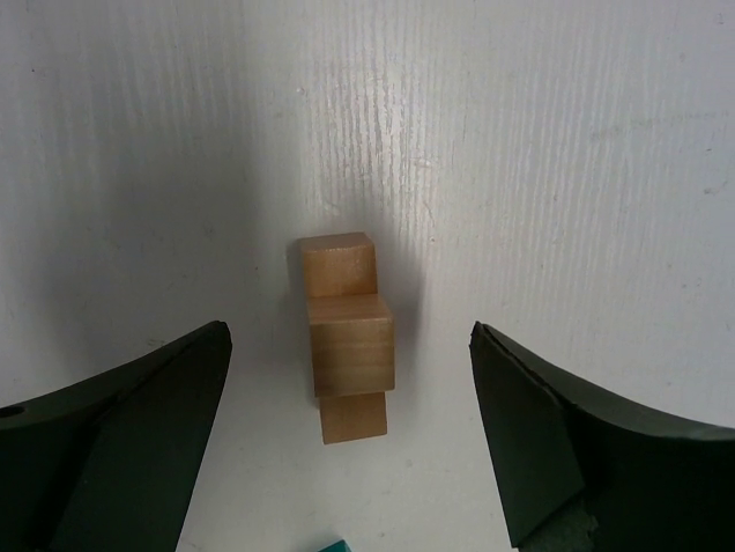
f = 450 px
Estimate how far from the lens the surface at (x=490, y=429) is. (Unit: millimeters)
Approximately 126 millimeters.
From where this photo was taken, how far away is the surface at (x=585, y=508)? (Unit: millimeters)
Depth: 72 millimeters.
How far from the camera would you say the surface at (x=113, y=37) is? (Unit: millimeters)
146 millimeters from the camera.
Tell me how far it is between the surface at (x=113, y=37) and the surface at (x=361, y=412). (Unit: millimeters)
Around 152 millimeters.
Looking at this photo, what's the depth of the surface at (x=458, y=260)? (Unit: millimeters)
It's 185 millimeters away.
